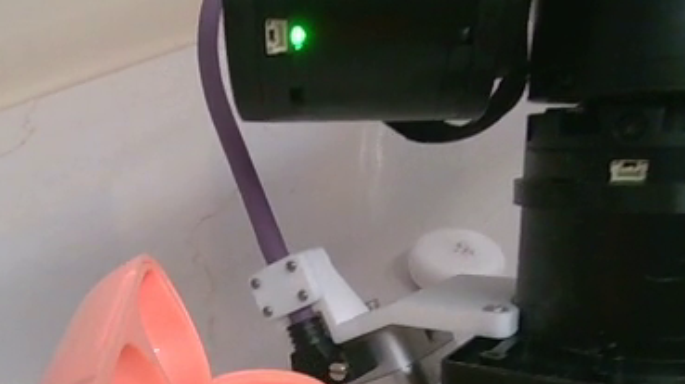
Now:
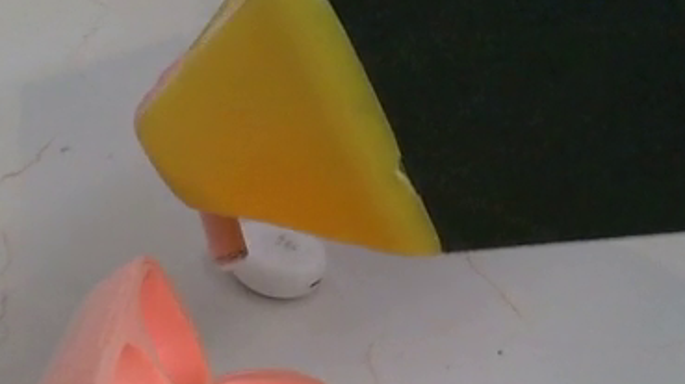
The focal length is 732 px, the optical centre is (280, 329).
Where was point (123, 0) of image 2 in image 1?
hidden
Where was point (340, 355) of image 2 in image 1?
hidden
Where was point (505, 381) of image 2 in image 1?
out of view
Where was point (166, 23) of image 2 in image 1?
hidden
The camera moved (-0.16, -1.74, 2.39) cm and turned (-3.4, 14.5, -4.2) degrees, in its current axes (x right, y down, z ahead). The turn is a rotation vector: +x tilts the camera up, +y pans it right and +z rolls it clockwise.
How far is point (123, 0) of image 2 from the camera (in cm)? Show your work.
Same point in image 1: hidden, so can't triangulate
Estimated depth: about 58.7 cm
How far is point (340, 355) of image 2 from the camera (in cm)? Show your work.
Same point in image 1: hidden, so can't triangulate
Estimated depth: about 34.1 cm
